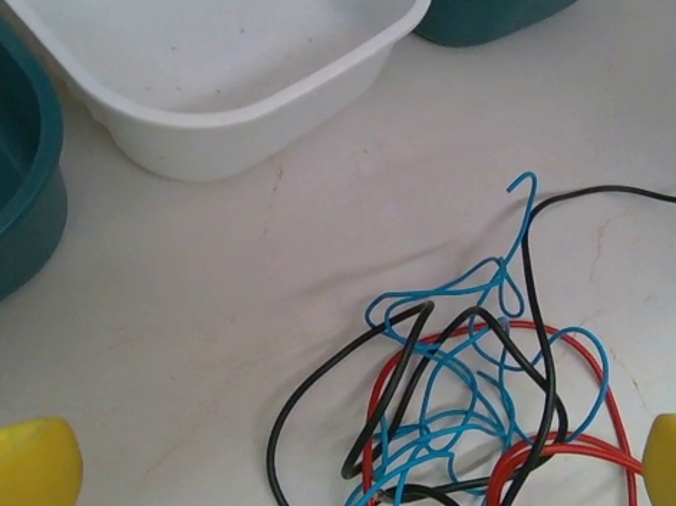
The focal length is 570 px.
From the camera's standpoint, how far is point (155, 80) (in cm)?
26.4

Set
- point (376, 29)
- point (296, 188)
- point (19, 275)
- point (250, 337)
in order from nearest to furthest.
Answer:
point (19, 275) → point (250, 337) → point (296, 188) → point (376, 29)

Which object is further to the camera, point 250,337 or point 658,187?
point 658,187

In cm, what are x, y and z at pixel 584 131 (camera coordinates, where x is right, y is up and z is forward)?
(13.7, 6.8, 30.7)

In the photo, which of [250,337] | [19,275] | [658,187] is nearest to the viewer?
[19,275]

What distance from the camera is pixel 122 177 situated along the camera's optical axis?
245 mm

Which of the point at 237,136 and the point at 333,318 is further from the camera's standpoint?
the point at 333,318

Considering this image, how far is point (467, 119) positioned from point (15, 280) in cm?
22.0

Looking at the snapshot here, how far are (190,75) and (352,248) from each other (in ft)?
0.378

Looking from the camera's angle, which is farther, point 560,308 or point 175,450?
point 560,308

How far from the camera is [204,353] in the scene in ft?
0.735

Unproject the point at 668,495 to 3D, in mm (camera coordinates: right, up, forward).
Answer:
(52, -38, 88)

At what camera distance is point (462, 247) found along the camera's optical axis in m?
0.264

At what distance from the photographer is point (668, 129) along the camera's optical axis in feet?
1.048

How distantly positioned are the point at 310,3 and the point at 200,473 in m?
0.236

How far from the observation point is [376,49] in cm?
21.8

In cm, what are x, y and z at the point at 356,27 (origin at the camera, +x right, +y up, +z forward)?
(1.0, 11.8, 29.2)

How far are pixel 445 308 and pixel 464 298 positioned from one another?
0.035 feet

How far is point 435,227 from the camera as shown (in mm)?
266

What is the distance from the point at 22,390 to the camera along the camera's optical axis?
207 mm

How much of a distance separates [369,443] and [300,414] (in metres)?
0.030

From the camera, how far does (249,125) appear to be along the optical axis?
0.655ft

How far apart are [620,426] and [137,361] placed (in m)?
0.204
